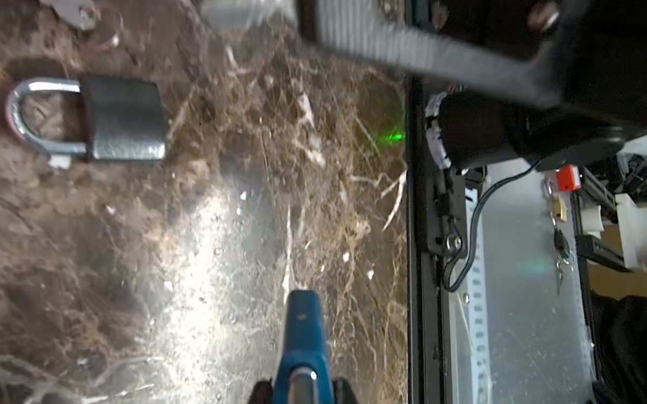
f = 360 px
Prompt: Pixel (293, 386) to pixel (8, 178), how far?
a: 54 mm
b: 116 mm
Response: b

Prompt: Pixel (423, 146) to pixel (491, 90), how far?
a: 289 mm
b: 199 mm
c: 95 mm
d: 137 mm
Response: b

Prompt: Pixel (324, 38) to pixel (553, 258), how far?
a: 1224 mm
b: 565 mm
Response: b

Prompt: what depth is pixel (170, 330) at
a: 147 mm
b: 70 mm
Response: a

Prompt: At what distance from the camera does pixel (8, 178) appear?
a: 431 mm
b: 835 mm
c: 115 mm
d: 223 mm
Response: c

